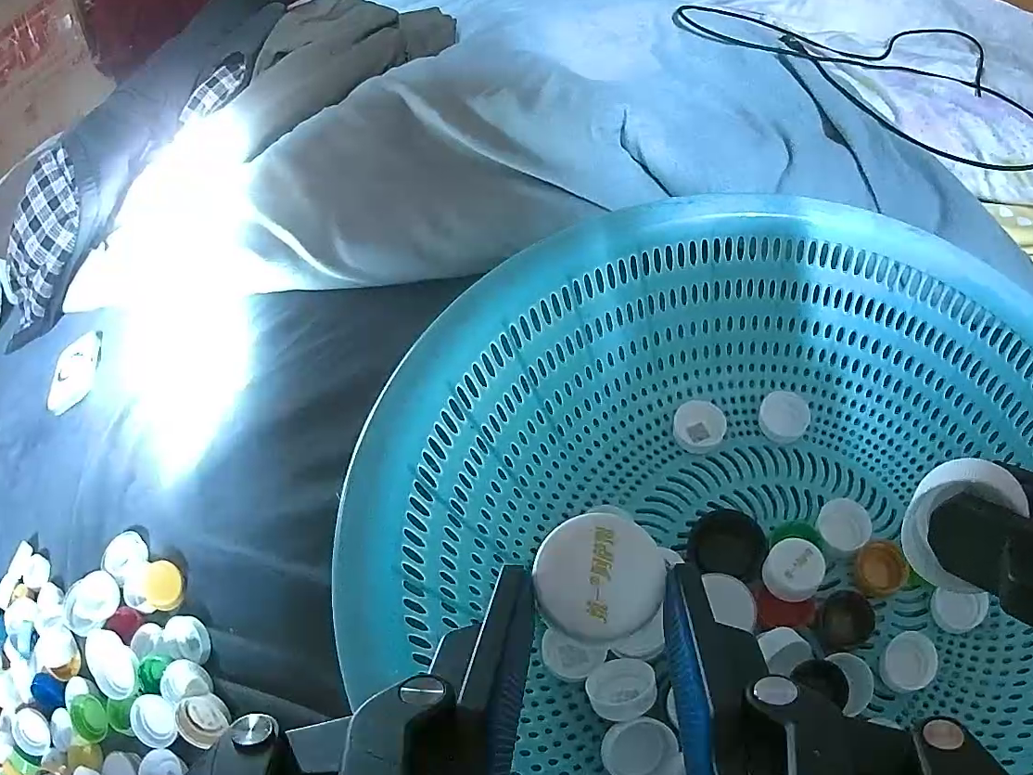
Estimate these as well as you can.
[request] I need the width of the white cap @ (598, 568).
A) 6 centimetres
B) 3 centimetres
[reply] B
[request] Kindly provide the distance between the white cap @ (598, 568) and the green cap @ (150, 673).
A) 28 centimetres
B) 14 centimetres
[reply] A
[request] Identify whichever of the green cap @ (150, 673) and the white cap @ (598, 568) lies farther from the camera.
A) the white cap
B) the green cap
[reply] B
